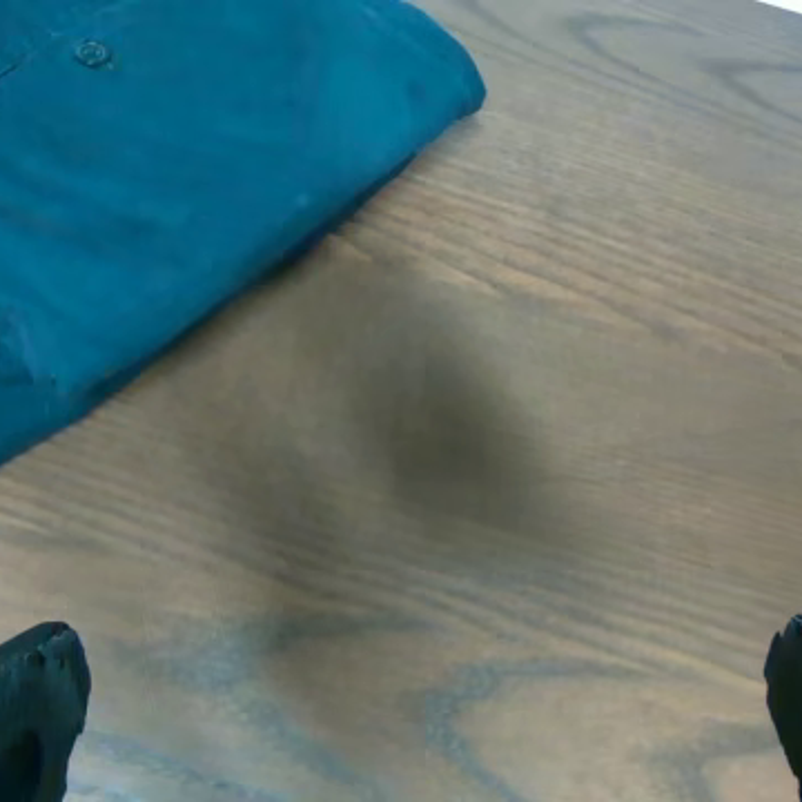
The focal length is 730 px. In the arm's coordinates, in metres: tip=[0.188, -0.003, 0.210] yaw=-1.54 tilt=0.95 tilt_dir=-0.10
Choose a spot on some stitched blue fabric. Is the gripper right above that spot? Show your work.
Stitched blue fabric: pixel (47, 165)
Where the gripper would land: (325, 735)
Gap right in the picture ≈ -0.135 m
Gap up in the picture ≈ 0.207 m
Picture right, in the arm's axes = (cos(yaw), sin(yaw)) = (cos(-1.54), sin(-1.54)) = (0.031, -1.000)
Picture up, in the arm's axes = (-sin(yaw), cos(yaw)) = (1.000, 0.031)
Move = gap right * picture right + gap up * picture up = -0.135 * (0.031, -1.000) + 0.207 * (1.000, 0.031) = (0.203, 0.141) m
Goal = tip + move = (0.188, -0.003) + (0.203, 0.141) = (0.391, 0.138) m
Distance to move = sqrt(0.203^2 + 0.141^2) = 0.247 m
Lined up (within 0.02 m)? 0.247 >= 0.02, so no
